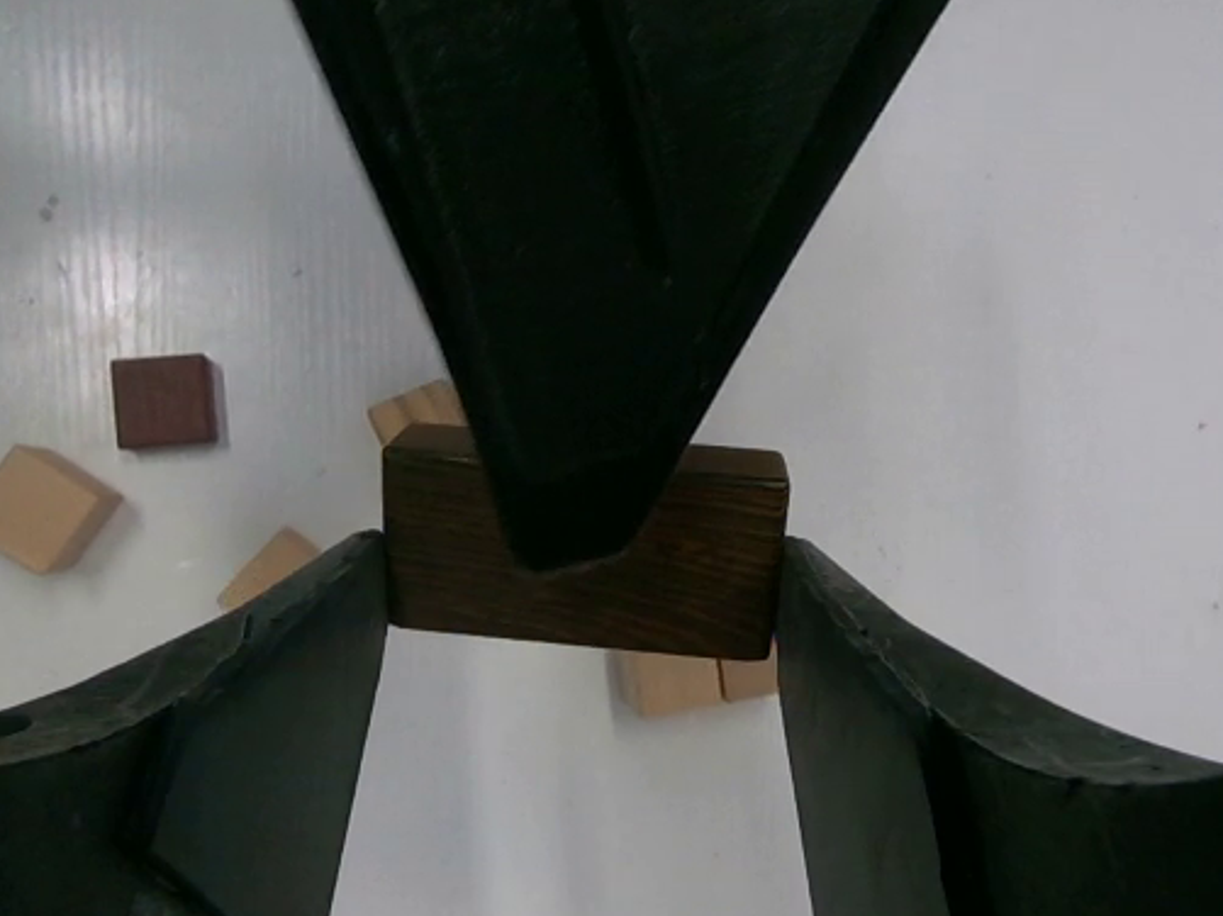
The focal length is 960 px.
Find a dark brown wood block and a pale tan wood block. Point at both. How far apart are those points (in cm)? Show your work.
Dark brown wood block: pixel (164, 395), depth ≈ 31.6 cm
Pale tan wood block: pixel (661, 685), depth ≈ 33.6 cm
Gap in the image plane ≈ 19.4 cm
Depth gap = 33.6 - 31.6 = 2.0 cm
Distance = √(gap in the image plane² + depth gap²) = √(19.4² + 2.0²) = 19.5 cm
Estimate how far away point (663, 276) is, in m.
0.089
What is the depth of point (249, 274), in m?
0.338
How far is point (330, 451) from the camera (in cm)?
34.1
